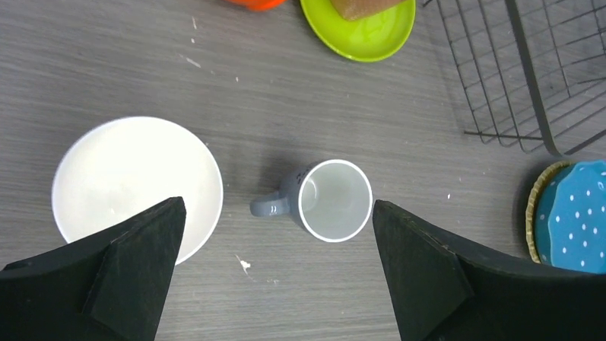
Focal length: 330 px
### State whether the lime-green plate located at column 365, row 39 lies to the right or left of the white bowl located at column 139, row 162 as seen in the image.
right

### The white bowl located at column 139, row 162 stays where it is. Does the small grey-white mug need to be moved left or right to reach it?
left

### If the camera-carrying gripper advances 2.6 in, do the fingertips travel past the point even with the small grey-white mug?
no

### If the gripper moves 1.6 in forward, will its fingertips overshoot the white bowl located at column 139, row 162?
no

